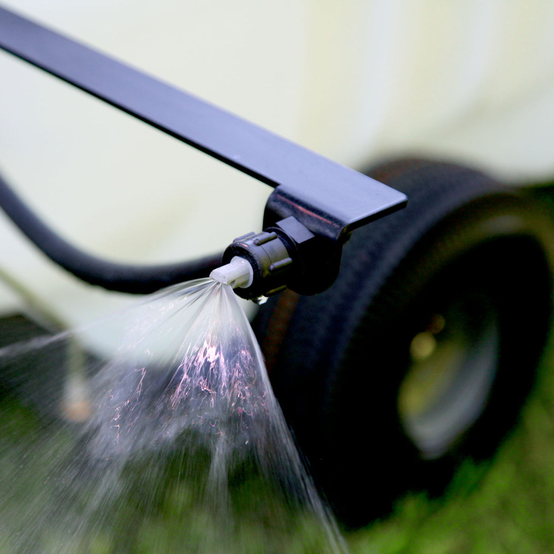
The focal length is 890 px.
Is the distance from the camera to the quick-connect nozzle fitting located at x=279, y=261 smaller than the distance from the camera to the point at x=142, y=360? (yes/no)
yes
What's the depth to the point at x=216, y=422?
approximately 46.2 centimetres
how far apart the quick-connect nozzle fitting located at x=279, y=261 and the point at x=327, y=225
approximately 2.6 centimetres
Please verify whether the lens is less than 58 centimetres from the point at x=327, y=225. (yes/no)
yes
